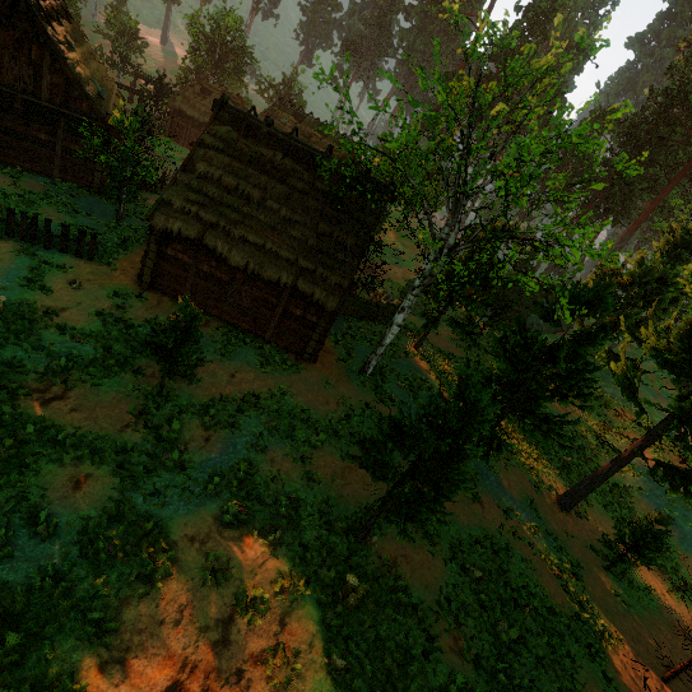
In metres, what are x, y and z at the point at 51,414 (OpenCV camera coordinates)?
(-7.89, 1.83, 10.70)

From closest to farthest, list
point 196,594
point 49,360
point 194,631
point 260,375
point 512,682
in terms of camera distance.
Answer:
point 194,631 → point 196,594 → point 512,682 → point 49,360 → point 260,375

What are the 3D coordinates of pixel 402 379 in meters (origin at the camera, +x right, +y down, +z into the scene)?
(2.84, 1.69, 21.01)

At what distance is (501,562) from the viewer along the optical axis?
13.8 m

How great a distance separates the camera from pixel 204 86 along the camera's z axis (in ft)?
132

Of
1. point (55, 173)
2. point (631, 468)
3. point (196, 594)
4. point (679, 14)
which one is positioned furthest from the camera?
point (679, 14)

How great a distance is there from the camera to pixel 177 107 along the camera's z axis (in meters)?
39.9

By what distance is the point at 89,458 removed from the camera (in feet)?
33.1

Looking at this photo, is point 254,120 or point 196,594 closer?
point 196,594

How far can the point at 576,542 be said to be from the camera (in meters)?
18.6

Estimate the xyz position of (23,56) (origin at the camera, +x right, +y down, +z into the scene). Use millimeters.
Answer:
(-15643, -14021, 19423)

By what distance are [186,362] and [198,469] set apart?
3118 mm

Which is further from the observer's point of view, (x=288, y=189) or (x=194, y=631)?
(x=288, y=189)

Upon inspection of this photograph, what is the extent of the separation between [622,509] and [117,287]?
28441mm

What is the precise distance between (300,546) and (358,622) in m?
2.29

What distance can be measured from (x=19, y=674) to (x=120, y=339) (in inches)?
401

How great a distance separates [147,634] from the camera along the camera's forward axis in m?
7.65

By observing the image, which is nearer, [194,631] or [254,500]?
[194,631]

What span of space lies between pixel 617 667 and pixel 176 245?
21.8 metres

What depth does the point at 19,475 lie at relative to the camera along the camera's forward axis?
889 centimetres

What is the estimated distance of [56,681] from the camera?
626 centimetres

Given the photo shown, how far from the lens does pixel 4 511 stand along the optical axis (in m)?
8.24

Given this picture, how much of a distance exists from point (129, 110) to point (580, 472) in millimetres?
54600
